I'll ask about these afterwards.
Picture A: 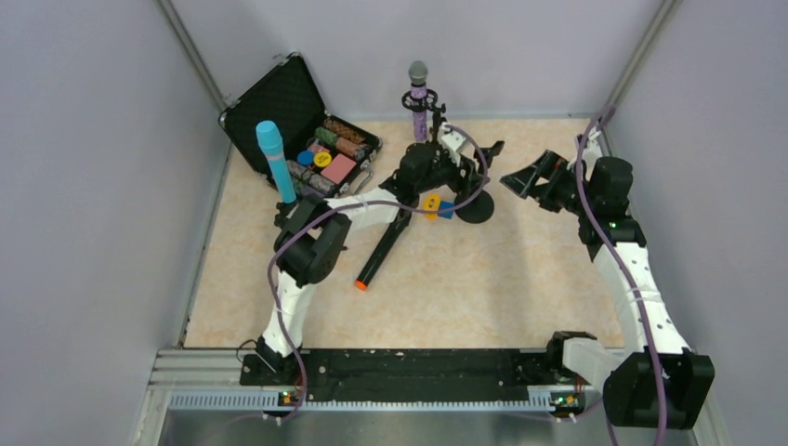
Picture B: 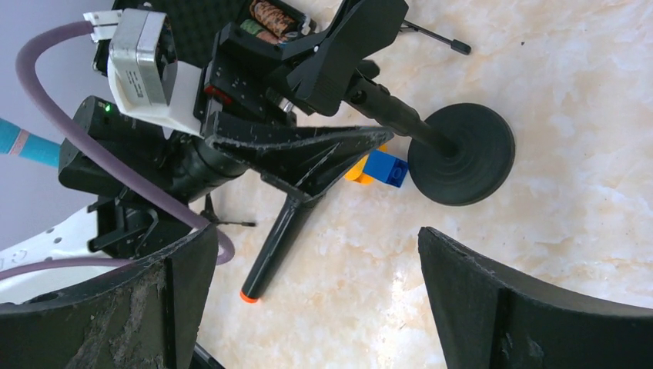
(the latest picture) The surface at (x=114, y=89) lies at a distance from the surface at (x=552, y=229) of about 0.345 m.
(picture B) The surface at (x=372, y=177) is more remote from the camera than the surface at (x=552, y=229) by 0.139 m.
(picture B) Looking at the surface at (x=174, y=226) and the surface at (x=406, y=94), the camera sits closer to the surface at (x=174, y=226).
